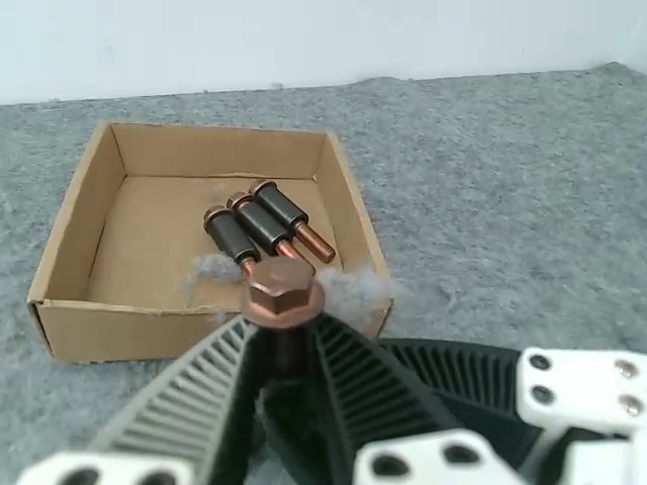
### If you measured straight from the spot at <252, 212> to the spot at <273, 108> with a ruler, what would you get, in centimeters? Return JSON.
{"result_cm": 15.3}

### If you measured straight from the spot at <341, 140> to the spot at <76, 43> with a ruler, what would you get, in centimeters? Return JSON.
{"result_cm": 21.7}

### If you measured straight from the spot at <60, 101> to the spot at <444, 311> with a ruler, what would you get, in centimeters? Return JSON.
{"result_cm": 32.2}

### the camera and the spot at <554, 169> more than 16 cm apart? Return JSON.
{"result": true}

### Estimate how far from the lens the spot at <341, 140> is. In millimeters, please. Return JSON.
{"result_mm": 343}

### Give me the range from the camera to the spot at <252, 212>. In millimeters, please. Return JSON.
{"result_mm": 250}

